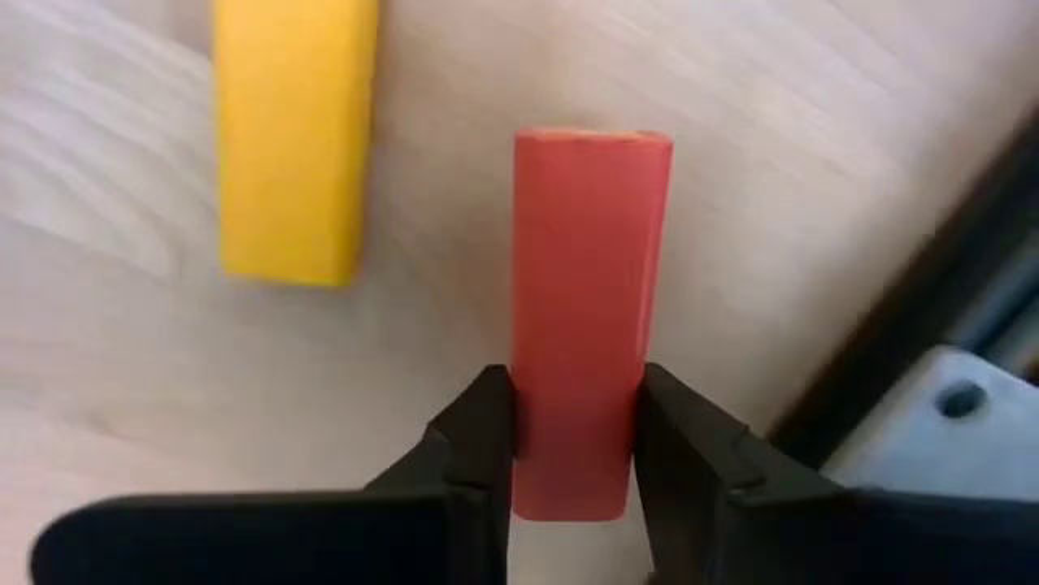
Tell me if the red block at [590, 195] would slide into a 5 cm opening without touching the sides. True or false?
true
